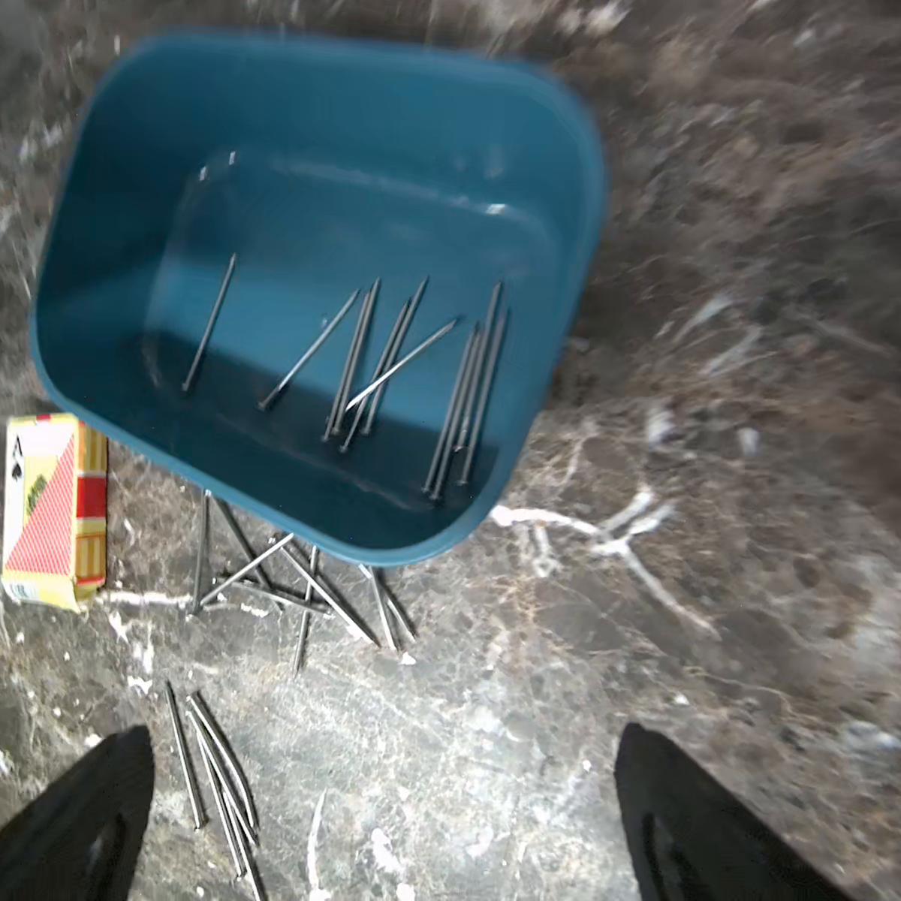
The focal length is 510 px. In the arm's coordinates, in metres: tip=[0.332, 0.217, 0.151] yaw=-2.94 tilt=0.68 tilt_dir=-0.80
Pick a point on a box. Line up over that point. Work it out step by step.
Box: at (100, 272)
Where the gripper would land: (507, 617)
Error right in the image: about -0.199 m
Error up in the image: about 0.160 m
Image right, in the arm's axes = (cos(yaw), sin(yaw)) = (cos(-2.94), sin(-2.94)) = (-0.980, -0.200)
Image up, in the arm's axes = (-sin(yaw), cos(yaw)) = (0.200, -0.980)
Move = error right * image right + error up * image up = -0.199 * (-0.980, -0.200) + 0.160 * (0.200, -0.980) = (0.227, -0.117) m
Target = tip + move = (0.332, 0.217) + (0.227, -0.117) = (0.559, 0.100) m
Distance to move = sqrt(0.227^2 + (-0.117)^2) = 0.255 m
Lined up before the move (within 0.02 m)? 0.255 >= 0.02, so no
